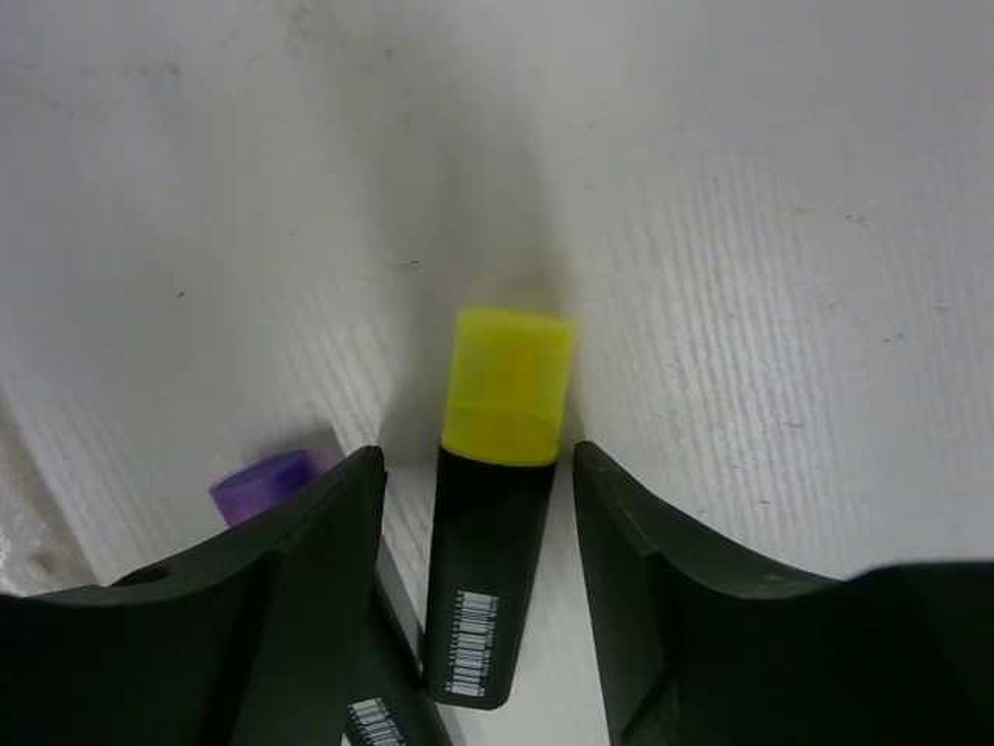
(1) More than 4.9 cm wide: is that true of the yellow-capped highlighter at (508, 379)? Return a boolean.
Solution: false
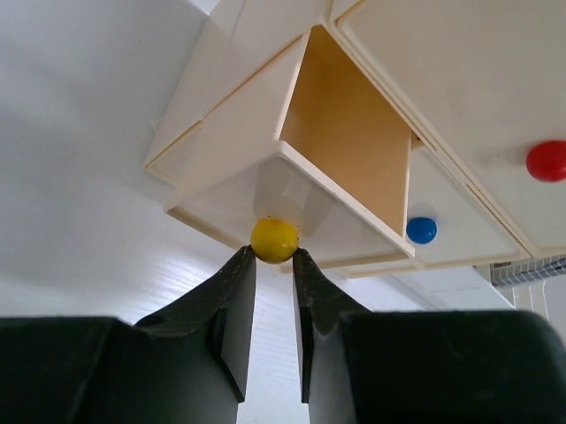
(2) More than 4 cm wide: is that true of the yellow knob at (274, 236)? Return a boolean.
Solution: false
